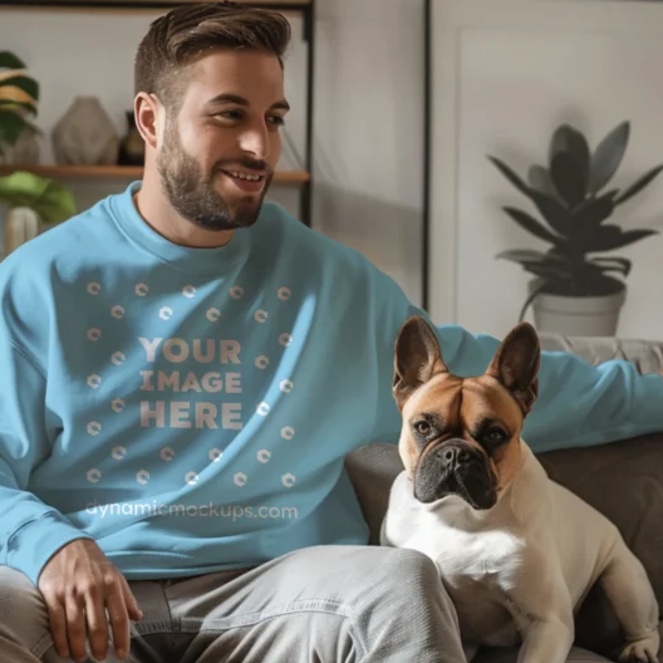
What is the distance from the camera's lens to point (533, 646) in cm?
175

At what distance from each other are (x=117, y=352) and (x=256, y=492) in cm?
29

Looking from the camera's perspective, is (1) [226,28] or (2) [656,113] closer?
(1) [226,28]

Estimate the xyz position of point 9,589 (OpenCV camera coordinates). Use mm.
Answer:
(-380, 304, 1533)

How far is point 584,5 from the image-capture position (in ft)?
12.6

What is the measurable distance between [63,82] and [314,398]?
2095 millimetres

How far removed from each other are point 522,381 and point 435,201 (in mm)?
1954

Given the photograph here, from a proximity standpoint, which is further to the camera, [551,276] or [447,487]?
[551,276]

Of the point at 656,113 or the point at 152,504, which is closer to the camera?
the point at 152,504

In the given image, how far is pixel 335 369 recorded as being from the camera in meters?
1.99

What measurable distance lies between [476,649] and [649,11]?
2496mm

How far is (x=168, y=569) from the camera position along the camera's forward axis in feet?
5.96

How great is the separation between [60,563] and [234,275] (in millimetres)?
600

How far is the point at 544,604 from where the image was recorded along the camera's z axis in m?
1.82

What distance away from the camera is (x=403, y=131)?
12.5ft

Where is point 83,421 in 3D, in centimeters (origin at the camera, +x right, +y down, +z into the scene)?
(-36, 13, 187)

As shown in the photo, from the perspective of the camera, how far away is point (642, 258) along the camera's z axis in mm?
3828

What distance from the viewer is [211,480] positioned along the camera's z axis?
6.13ft

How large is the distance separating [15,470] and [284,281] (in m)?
0.50

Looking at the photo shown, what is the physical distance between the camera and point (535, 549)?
185 centimetres

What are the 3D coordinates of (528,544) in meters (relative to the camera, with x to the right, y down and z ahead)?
(0.28, 0.30, 1.85)
